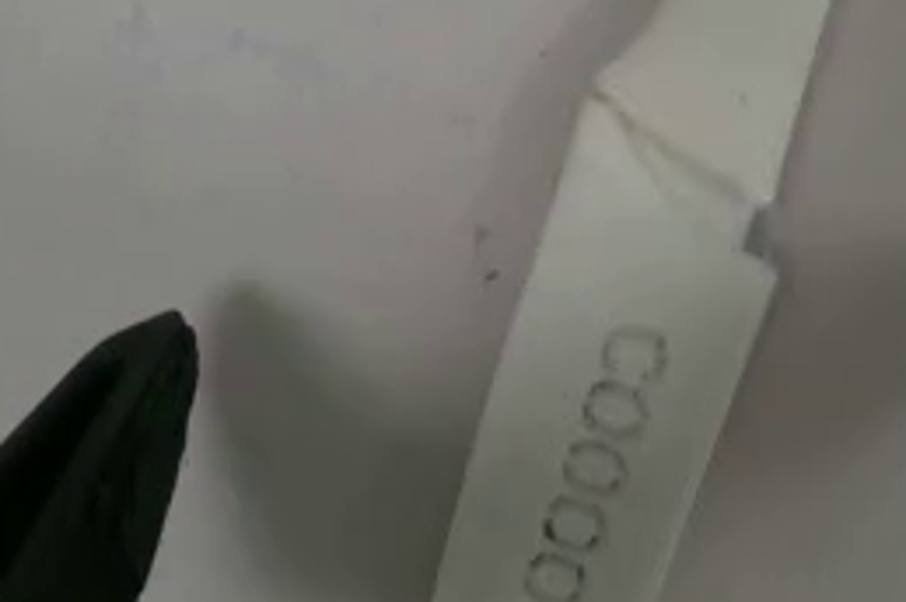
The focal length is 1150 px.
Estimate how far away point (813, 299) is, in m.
0.143
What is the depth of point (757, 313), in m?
0.132
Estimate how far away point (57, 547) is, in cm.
8.7
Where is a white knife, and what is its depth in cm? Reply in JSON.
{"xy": [645, 292], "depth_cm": 12.8}
